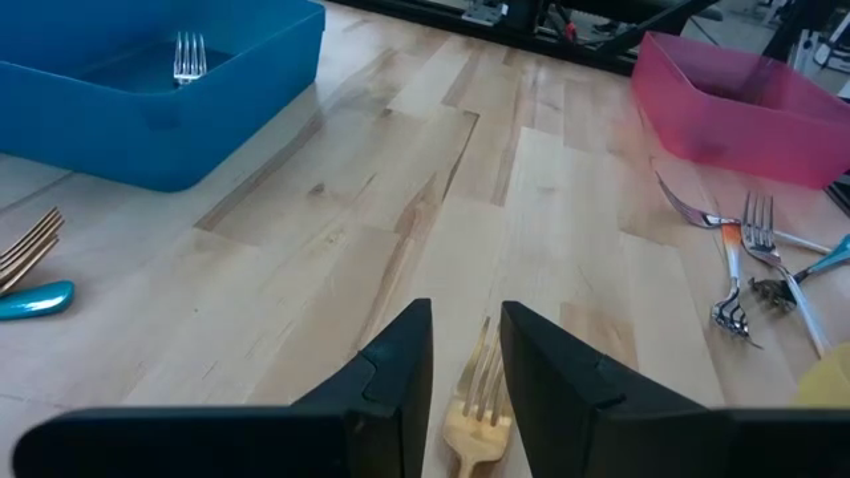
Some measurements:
Would a 2 centimetres advance of the TCP along its approach vector fall short of the gold fork at pixel (480, 416)? yes
Relative to where the hand is now, is the gold fork at pixel (480, 416) left or right? right
Is the blue bin at pixel (98, 118) or the teal fork handle at pixel (43, 300) nearer my end effector? teal fork handle
In image space from the wrist cam, does the gripper go up or down toward the gold fork at pixel (480, 416)? down
